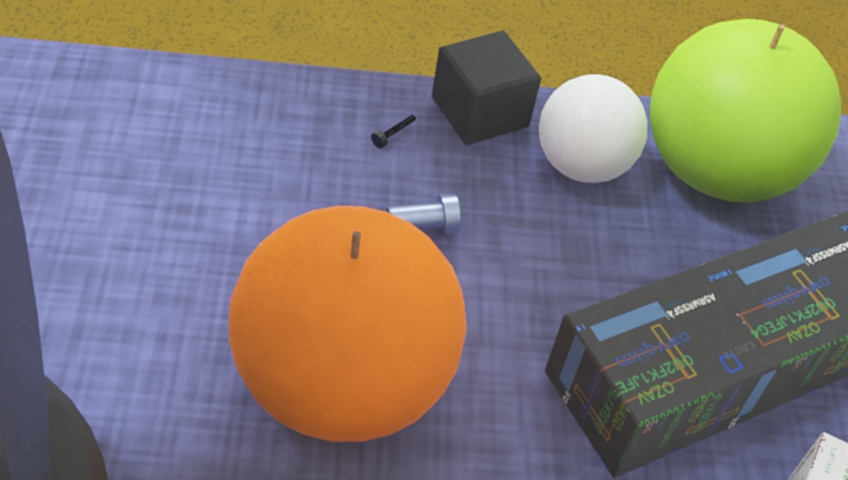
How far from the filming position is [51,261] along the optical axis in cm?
41.4

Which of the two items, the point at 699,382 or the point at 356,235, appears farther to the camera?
the point at 699,382

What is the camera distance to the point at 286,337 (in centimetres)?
33.5

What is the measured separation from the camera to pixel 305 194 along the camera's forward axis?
44.7 cm

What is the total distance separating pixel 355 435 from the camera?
0.351 metres

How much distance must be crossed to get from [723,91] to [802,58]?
34 mm

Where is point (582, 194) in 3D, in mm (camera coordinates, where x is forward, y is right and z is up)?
(463, 64, 18)

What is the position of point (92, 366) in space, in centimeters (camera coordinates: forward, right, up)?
(38.9, -11.2, -4.3)

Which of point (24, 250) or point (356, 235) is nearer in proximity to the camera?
point (24, 250)

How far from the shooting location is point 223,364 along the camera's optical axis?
1.295 ft

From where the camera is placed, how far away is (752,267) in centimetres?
40.1

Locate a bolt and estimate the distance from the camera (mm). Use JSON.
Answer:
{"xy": [383, 136], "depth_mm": 462}

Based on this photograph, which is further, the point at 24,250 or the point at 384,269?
the point at 384,269

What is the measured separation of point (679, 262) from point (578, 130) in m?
0.065

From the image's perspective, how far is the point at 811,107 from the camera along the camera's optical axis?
1.387ft

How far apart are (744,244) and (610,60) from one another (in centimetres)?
101.9

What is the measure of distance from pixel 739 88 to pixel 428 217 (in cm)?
12.4

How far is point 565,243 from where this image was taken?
1.462 ft
